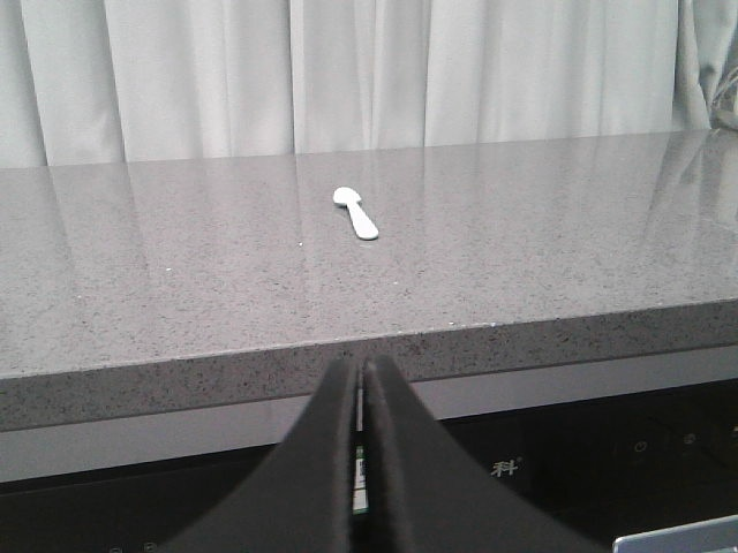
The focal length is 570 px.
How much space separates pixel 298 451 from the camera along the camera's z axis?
83mm

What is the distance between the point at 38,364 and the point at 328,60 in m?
0.71

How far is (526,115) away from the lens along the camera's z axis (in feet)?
3.42

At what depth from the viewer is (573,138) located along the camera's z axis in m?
1.05

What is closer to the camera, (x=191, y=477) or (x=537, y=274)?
(x=191, y=477)

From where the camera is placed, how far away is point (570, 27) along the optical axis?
998 millimetres

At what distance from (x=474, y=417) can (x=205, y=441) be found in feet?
0.67

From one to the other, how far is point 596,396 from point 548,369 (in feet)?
0.19

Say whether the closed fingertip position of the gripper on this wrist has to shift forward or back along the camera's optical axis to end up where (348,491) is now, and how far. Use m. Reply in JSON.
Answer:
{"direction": "back", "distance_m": 0.044}

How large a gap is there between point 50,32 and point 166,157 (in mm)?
239

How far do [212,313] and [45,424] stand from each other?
0.13 m

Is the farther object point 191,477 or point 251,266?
point 251,266

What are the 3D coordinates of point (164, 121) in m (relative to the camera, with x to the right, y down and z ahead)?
(-0.311, -0.213, 0.933)

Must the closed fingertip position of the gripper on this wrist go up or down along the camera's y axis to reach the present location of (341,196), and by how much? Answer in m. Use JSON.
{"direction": "up", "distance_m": 0.098}

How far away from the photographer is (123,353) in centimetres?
37.0

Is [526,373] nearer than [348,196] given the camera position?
Yes

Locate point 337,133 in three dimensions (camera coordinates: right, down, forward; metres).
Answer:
(-0.034, -0.207, 0.992)

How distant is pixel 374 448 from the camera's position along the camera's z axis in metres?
0.10

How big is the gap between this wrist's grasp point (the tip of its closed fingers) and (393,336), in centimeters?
27.8

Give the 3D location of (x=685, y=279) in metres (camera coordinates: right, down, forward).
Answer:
(0.263, 0.021, 0.466)

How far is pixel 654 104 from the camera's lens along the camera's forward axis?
1.07m

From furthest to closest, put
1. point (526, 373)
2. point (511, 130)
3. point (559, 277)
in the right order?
1. point (511, 130)
2. point (559, 277)
3. point (526, 373)

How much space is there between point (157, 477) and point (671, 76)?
1.07 metres

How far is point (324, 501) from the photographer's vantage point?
0.228 ft

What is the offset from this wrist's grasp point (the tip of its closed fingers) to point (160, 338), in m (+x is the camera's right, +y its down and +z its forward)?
(-0.131, 0.027, 0.266)

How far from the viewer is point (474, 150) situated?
977mm

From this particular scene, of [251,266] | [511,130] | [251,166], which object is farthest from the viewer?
[511,130]
